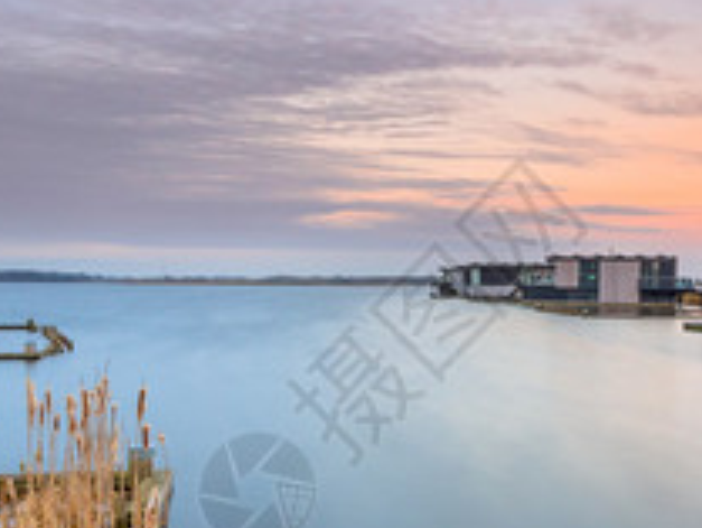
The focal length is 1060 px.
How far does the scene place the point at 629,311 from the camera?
6197 centimetres

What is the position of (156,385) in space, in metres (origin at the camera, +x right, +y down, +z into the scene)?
(-4.49, 2.84, 24.64)

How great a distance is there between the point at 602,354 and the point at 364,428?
1655 cm

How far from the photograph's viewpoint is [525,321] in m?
54.8

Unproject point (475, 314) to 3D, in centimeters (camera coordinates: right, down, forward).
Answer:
(734, 303, 6188)

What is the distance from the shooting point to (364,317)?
218ft

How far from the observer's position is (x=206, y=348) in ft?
124

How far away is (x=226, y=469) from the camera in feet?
46.5

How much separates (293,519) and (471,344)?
1164 inches

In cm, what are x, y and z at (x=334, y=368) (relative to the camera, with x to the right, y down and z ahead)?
(-45, 304, 3046)

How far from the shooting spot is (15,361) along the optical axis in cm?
2634

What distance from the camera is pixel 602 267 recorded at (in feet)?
238

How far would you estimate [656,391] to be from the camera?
899 inches

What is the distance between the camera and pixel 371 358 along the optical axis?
3361 cm
